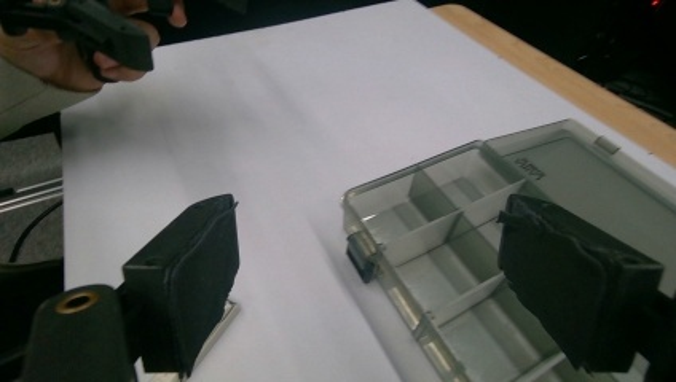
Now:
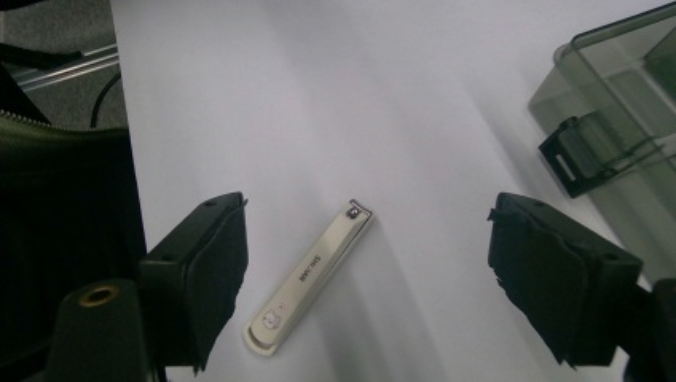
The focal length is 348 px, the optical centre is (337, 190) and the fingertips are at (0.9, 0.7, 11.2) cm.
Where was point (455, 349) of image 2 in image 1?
out of view
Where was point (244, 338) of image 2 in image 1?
out of view
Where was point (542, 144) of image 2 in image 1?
[346, 250]
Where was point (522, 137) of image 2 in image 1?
[339, 247]
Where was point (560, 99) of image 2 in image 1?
[348, 223]
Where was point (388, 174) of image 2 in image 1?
[251, 277]
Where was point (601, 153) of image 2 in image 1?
[364, 253]
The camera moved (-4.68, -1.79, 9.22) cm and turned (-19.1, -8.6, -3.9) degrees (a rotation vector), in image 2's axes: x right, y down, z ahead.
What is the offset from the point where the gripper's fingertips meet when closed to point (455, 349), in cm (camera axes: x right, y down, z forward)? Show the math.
Match in image 1: out of view, so can't triangulate
Depth by eye ~ 13.4 cm
Right of the camera = (x - centre x) * depth / focal length = (455 - 337) * 13.4 / 348 = 4.5 cm
Down from the camera = (y - centre y) * depth / focal length = (349 - 190) * 13.4 / 348 = 6.1 cm
Offset = (right, down, depth) - fingertips = (4.5, 6.1, 13.4) - (0.9, 0.7, 11.2) = (3.6, 5.4, 2.2) cm
Between the fingers? no
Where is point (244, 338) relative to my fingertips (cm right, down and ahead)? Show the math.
Match in image 1: out of view, so can't triangulate
Depth by eye ~ 13.8 cm
Right of the camera = (x - centre x) * depth / focal length = (244 - 337) * 13.8 / 348 = -3.7 cm
Down from the camera = (y - centre y) * depth / focal length = (338 - 190) * 13.8 / 348 = 5.9 cm
Offset = (right, down, depth) - fingertips = (-3.7, 5.9, 13.8) - (0.9, 0.7, 11.2) = (-4.6, 5.2, 2.6) cm
Between the fingers? no
